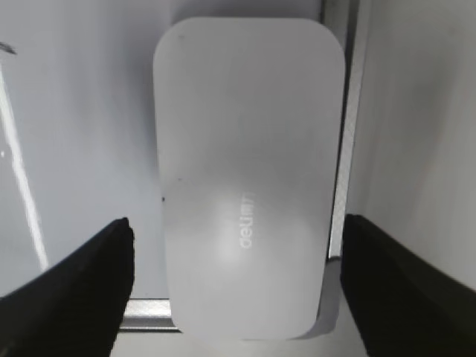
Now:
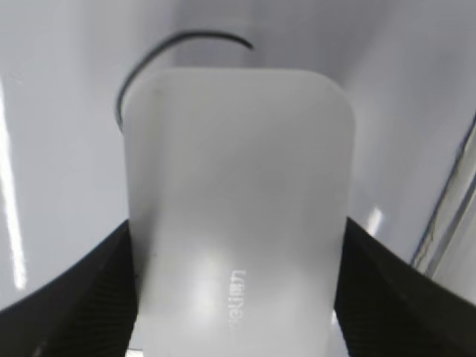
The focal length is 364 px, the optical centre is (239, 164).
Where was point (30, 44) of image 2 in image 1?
out of view
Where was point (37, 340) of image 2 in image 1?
on the gripper
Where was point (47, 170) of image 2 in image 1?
out of view
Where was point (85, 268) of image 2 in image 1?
on the gripper
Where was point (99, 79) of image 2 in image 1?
out of view
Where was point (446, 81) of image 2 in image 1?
out of view
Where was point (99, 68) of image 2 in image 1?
out of view
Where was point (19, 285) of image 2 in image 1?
out of view
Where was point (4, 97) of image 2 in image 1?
out of view
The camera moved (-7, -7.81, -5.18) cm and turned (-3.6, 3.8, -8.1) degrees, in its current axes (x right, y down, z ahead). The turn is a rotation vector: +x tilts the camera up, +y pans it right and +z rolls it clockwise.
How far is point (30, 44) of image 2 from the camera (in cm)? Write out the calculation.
Match in image 1: out of view, so can't triangulate
Depth ≈ 16.2 cm
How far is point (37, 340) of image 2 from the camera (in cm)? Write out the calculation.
Match in image 1: it moves with the camera, so can't triangulate
Depth ≈ 6.1 cm
